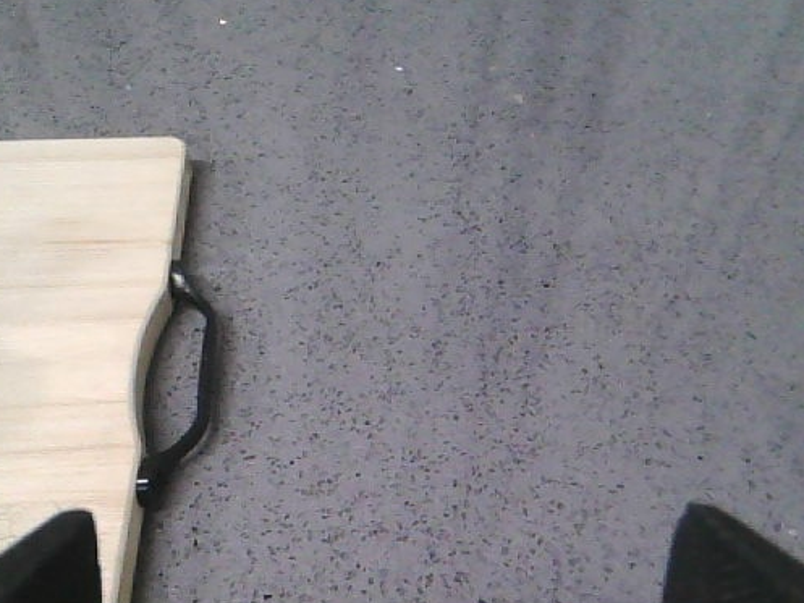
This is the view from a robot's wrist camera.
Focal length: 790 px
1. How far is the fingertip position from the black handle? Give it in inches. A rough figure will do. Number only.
7
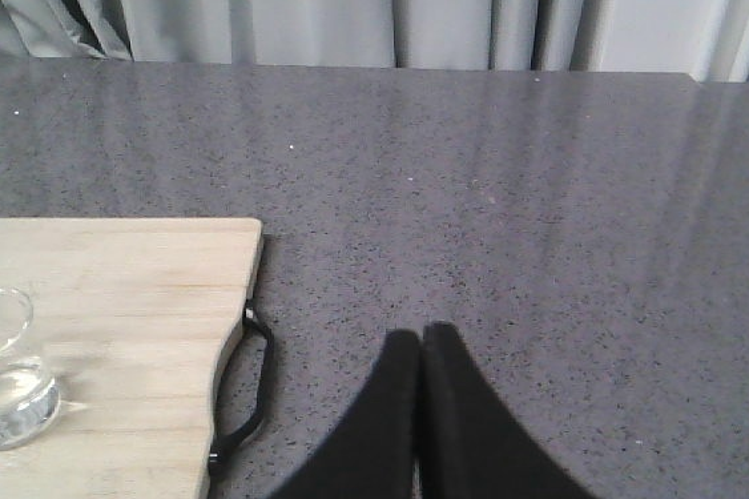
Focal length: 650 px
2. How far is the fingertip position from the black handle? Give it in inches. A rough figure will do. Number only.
9
